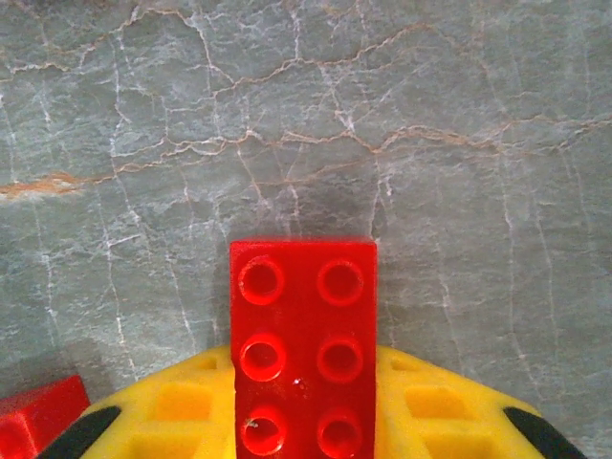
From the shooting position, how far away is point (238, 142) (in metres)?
0.10

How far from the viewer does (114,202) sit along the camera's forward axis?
0.330 ft

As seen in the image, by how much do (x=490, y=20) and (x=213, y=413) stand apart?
108mm

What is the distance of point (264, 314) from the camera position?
0.08m

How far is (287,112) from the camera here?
9.7 centimetres

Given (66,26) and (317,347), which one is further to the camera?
(66,26)

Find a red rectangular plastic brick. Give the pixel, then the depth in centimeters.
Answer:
(304, 325), 7.7 centimeters

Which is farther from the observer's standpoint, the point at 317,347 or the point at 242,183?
the point at 242,183

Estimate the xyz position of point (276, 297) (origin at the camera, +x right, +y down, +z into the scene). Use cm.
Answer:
(-0.7, 1.5, 7.6)

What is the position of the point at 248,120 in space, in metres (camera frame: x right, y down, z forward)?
(-0.016, -0.028, 0.097)

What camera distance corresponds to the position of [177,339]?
101mm

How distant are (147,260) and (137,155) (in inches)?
1.12

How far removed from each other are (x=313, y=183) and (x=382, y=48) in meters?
0.04

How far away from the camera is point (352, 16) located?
0.311 feet

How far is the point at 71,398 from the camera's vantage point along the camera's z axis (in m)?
0.10

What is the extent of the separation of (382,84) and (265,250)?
53mm

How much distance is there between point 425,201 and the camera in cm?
9.6
